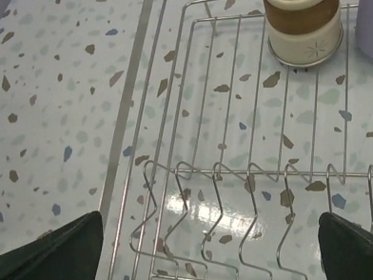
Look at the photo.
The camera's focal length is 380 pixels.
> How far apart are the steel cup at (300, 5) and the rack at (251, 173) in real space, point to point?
16.3 cm
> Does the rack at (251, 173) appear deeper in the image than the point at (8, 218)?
nope
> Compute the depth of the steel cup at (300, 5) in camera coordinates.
32.3 cm
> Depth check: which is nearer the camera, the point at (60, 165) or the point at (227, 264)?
the point at (227, 264)
